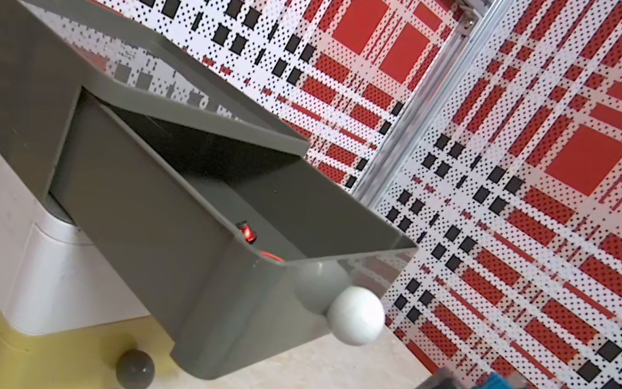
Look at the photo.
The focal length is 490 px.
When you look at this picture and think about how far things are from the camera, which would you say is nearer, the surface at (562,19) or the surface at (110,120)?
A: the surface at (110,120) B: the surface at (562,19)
A: the surface at (110,120)
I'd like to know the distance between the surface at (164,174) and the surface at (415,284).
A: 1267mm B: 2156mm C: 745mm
C: 745mm
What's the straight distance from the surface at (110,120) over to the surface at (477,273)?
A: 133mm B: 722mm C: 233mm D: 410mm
B: 722mm
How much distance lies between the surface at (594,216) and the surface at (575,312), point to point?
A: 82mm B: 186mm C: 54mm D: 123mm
D: 123mm
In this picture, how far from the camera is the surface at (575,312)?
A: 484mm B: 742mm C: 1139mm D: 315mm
B: 742mm
